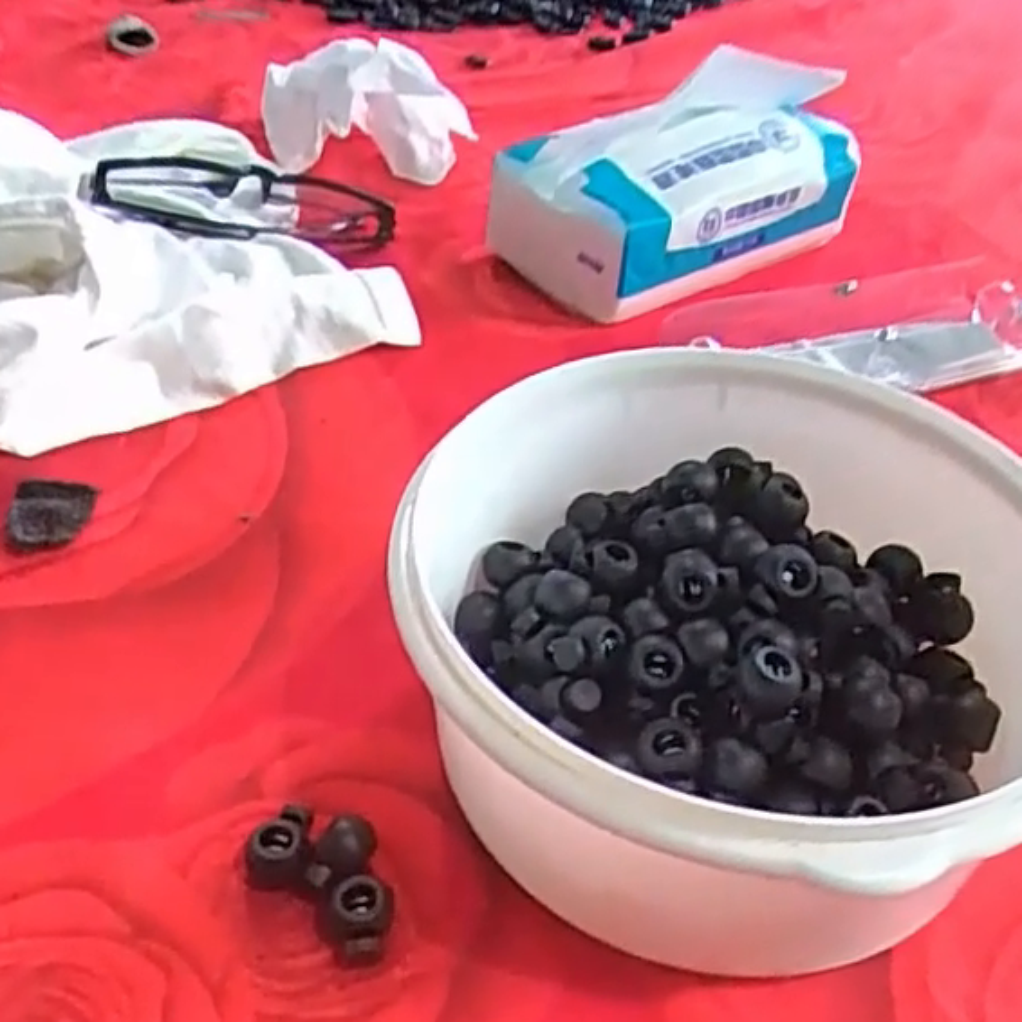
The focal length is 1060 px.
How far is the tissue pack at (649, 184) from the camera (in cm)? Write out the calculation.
Endpoints: (485, 227), (845, 75)
True size ≈ 17.8 cm
Apparent size = √((845 - 485)² + (227 - 75)²) = 391 px
Depth = focal length × true size / apparent size = 1060 × 17.8 / 391 = 48.3 cm
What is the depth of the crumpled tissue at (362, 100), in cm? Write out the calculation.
Endpoints: (260, 112), (476, 135)
True size ≈ 11.6 cm
Apparent size = √((476 - 260)² + (135 - 112)²) = 217 px
Depth = focal length × true size / apparent size = 1060 × 11.6 / 217 = 56.7 cm
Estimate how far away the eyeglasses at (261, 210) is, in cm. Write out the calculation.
Endpoints: (87, 183), (396, 222)
True size ≈ 14.1 cm
Apparent size = √((396 - 87)² + (222 - 183)²) = 311 px
Depth = focal length × true size / apparent size = 1060 × 14.1 / 311 = 48.1 cm
